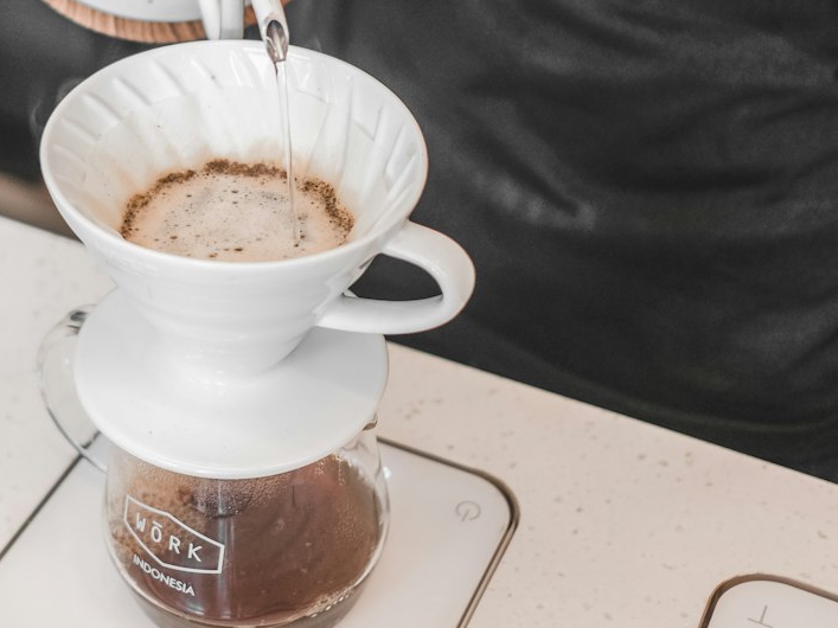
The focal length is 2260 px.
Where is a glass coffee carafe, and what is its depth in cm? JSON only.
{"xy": [228, 514], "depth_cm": 75.5}
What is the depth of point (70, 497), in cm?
82.7
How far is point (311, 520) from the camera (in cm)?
76.7
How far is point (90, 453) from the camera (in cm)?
83.4
